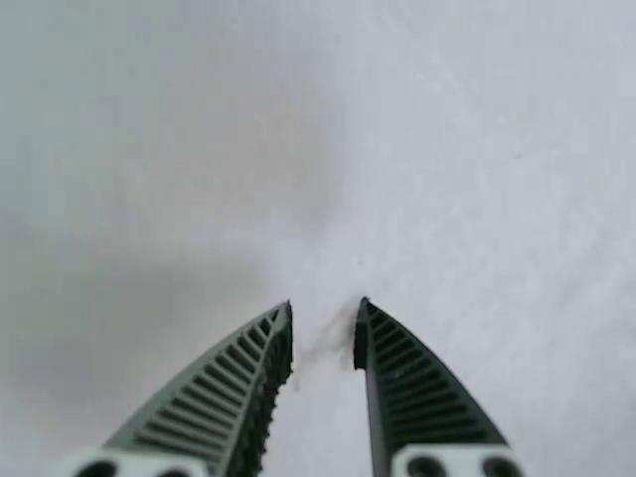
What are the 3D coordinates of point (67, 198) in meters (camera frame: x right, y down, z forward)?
(-0.078, -0.011, 0.147)

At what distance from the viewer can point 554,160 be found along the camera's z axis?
14.3 cm

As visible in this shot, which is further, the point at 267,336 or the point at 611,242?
the point at 611,242

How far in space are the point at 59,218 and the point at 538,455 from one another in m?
0.182

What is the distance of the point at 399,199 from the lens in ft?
0.477

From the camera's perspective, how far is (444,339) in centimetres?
15.3

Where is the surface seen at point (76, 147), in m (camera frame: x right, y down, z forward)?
(-0.074, -0.027, 0.144)

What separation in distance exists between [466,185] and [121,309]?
120 millimetres

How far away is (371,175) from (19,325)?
0.129m

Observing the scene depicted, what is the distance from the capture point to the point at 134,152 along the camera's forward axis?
0.144m

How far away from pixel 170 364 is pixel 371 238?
0.081 m

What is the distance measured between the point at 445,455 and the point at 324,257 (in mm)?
83

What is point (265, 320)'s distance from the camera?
4.58 inches

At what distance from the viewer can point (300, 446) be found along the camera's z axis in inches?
6.32

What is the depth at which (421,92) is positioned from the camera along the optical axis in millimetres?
141

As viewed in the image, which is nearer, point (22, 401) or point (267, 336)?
point (267, 336)

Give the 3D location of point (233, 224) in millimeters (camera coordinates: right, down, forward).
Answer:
(-24, -3, 147)

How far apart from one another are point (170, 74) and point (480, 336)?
131 mm

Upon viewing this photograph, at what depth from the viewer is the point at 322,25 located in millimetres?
136

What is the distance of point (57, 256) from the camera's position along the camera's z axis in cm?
15.0
